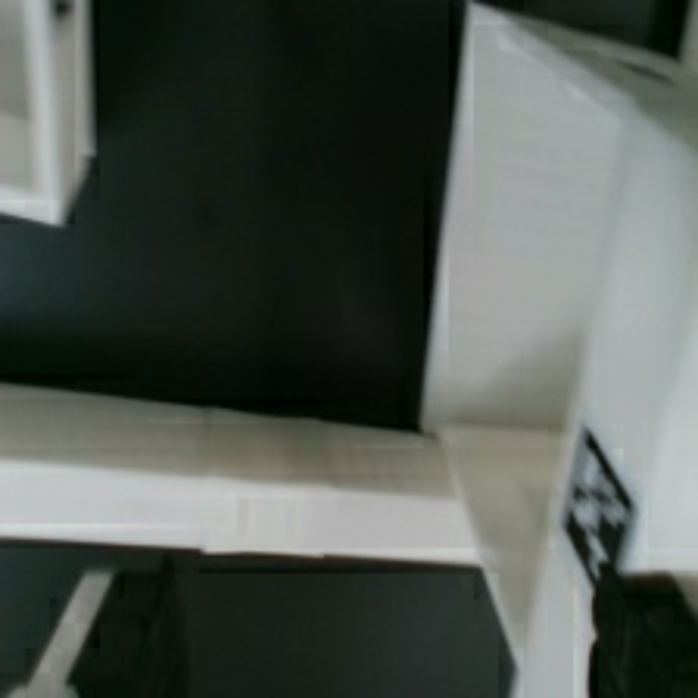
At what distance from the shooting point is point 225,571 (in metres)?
0.250

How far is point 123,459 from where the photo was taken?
194 mm

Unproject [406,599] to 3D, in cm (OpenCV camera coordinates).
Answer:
(3.0, 8.2, 28.0)

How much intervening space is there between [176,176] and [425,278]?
0.110 metres

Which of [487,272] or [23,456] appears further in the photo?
[487,272]

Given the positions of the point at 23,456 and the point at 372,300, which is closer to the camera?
the point at 23,456

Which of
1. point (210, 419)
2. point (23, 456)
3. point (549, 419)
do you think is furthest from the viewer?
point (549, 419)

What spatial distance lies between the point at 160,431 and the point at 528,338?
175 millimetres

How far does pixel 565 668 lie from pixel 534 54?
0.134 metres

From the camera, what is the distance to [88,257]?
0.196m

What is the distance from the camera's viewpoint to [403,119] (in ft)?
0.676

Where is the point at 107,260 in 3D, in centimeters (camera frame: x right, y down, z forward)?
(-9.9, -1.9, 19.8)

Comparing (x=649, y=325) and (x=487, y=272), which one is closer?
(x=649, y=325)

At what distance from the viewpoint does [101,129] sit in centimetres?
18.4

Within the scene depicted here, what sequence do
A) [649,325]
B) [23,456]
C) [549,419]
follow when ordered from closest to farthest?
[649,325] → [23,456] → [549,419]

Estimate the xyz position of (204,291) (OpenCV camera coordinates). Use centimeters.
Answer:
(-6.4, -1.2, 20.9)

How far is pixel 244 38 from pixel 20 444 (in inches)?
4.74

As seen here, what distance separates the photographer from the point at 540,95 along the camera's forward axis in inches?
8.48

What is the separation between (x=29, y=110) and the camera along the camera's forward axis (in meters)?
0.177

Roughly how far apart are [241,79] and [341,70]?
3.9cm

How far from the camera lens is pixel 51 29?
135mm

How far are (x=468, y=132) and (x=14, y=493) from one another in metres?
0.196

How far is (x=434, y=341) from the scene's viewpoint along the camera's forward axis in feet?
0.780
